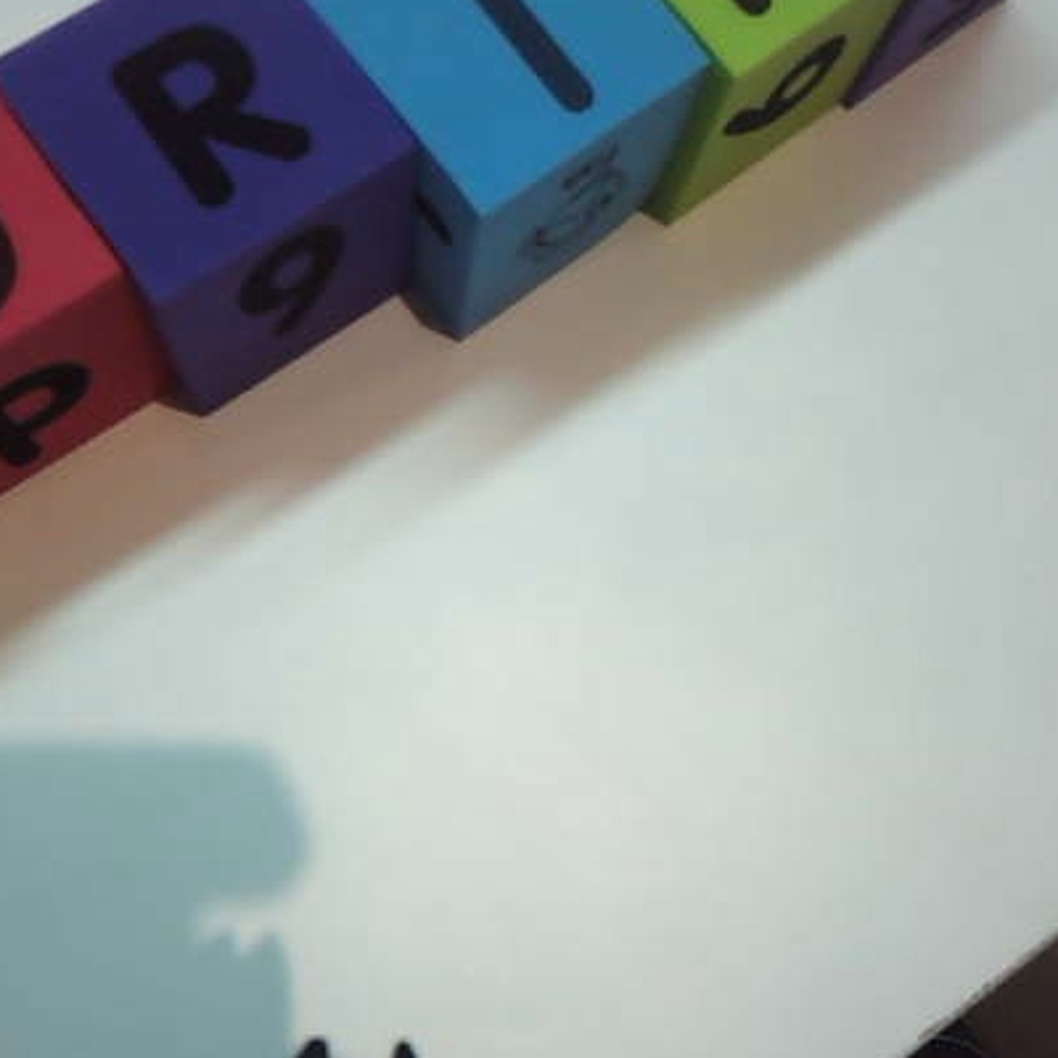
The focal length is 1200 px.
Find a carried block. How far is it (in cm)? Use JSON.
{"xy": [197, 104], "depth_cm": 19.6}
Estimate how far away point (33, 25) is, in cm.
25.2
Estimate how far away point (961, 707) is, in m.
0.239
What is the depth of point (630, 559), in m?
0.240
